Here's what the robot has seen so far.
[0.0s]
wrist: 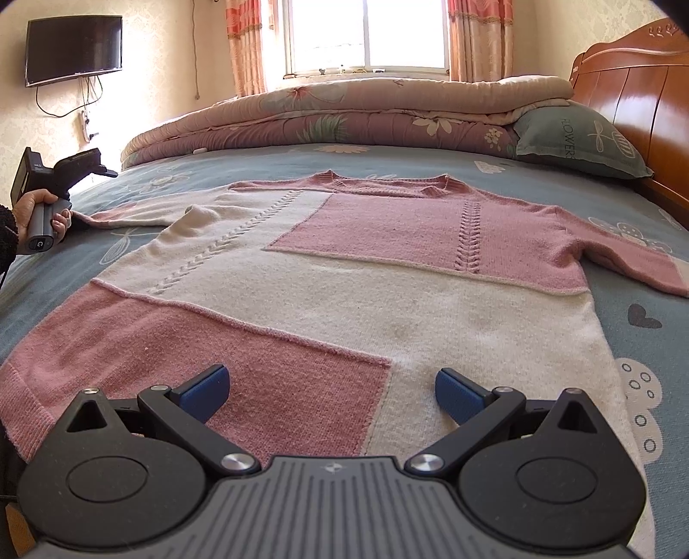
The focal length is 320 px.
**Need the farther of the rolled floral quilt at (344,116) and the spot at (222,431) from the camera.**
the rolled floral quilt at (344,116)

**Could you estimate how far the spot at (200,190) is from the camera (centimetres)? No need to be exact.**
52 centimeters

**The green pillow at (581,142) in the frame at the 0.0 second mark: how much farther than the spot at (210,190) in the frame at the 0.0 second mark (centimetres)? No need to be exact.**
9 centimeters

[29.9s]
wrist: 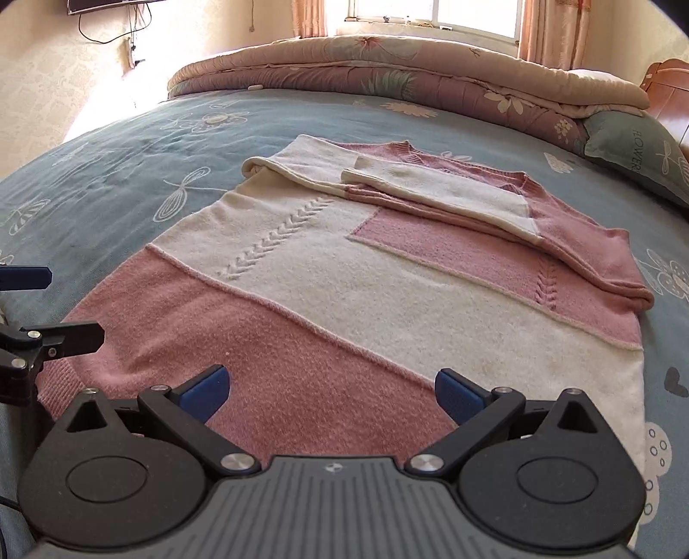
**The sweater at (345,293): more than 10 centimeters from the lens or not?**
yes

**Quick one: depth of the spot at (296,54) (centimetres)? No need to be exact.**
86 centimeters

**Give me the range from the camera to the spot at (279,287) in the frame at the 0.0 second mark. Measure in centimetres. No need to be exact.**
23 centimeters

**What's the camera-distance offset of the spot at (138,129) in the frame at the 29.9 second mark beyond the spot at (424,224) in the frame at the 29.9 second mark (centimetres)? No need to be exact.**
36 centimeters

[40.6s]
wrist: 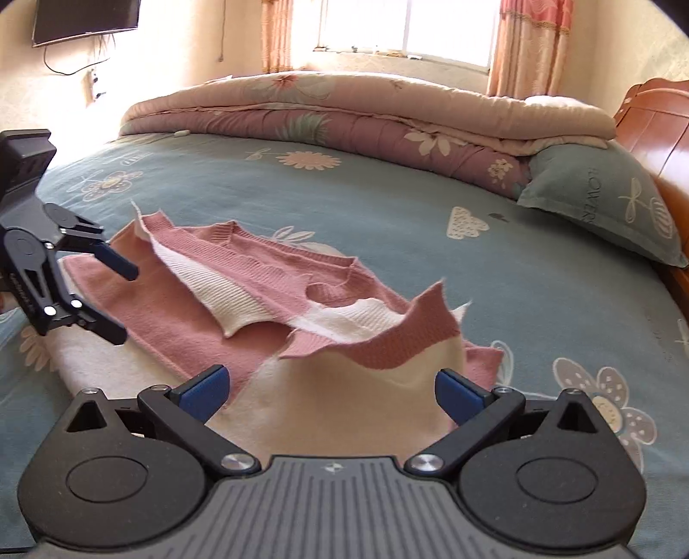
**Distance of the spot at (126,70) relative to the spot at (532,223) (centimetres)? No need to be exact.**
227 centimeters

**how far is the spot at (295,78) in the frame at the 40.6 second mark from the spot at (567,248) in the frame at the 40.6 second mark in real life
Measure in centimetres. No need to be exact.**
82 centimeters

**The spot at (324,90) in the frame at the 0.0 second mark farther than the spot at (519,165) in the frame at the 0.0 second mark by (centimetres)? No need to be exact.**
22 centimeters

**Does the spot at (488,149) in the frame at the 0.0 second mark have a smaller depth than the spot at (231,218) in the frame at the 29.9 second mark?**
no

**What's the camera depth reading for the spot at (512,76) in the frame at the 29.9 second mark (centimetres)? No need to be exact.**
63 centimeters

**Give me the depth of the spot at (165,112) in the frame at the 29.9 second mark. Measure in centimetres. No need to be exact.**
78 centimeters

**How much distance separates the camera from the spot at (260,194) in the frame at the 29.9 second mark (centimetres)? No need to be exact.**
33 centimeters

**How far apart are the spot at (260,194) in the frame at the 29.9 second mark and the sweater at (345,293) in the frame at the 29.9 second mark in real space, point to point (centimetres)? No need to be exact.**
17 centimeters

